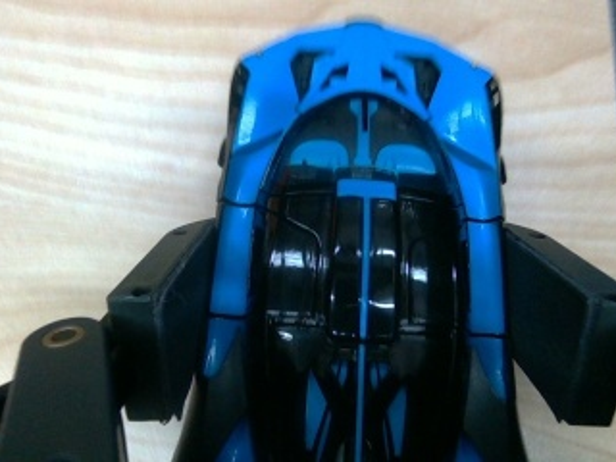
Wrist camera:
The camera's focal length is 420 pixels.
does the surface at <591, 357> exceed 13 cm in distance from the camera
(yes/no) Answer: No.
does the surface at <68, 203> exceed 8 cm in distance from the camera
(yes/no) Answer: Yes.
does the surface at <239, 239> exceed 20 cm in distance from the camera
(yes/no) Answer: No.
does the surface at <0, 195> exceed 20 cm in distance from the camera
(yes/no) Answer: No.
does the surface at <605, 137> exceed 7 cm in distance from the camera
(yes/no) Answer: Yes.
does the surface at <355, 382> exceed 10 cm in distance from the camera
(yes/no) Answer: No.
